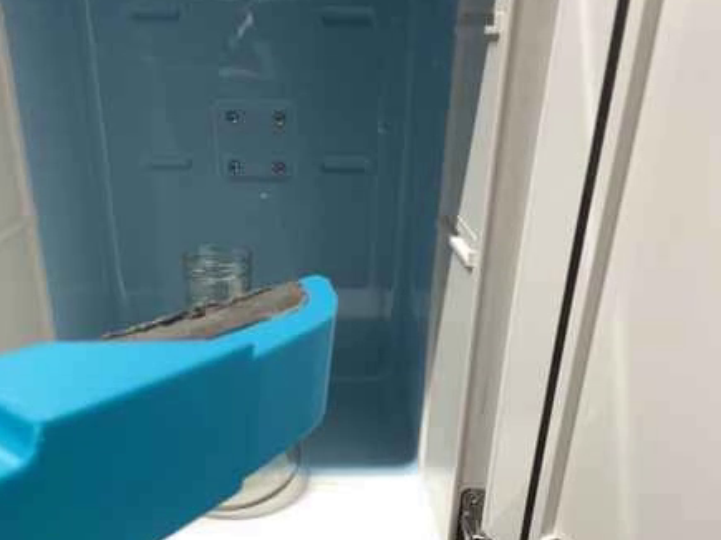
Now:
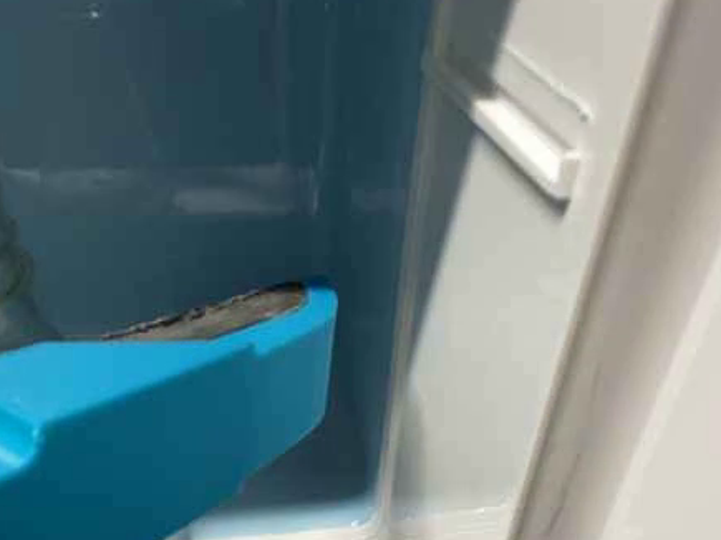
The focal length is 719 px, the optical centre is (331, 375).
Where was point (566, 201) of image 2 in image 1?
[472, 267]
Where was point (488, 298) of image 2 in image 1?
[455, 315]
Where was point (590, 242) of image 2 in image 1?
[475, 280]
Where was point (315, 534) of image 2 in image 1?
[381, 477]
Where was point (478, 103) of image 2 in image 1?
[452, 239]
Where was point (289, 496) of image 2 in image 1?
[367, 459]
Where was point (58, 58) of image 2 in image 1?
[253, 216]
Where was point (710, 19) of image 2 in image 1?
[500, 212]
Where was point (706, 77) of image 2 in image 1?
[502, 228]
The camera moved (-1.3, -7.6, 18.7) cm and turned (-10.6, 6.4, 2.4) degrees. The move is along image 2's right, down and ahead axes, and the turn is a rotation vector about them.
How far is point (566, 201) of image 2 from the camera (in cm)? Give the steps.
Match in image 1: (472, 267)
Lens distortion: small
With the camera's turn undone = (472, 267) rotated by (10.6, -6.4, -2.4) degrees = (387, 124)
Parallax in x = 387 − 566 = -179 px
Pixels from centre = 387 − 331 = 56 px
Depth = (focal length × move right − pixels from centre × move ahead) / parallax = (719 × (-1.3) − 56 × 18.7) / (-179) = (-934.7 − 1047.2) / (-179) = -1981.9 / (-179) = 11.1 cm
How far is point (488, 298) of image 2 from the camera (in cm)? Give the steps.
Match in image 1: (455, 315)
Lens distortion: small
With the camera's turn undone = (455, 315) rotated by (10.6, -6.4, -2.4) degrees = (371, 175)
Parallax in y = 175 − 298 = -123 px
Pixels from centre = 175 − 375 = -200 px
Depth = (focal length × move down − pixels from centre × move ahead) / parallax = (719 × (-7.6) − (-200) × 18.7) / (-123) = (-5464.4 − (-3740)) / (-123) = -1724.4 / (-123) = 14.0 cm
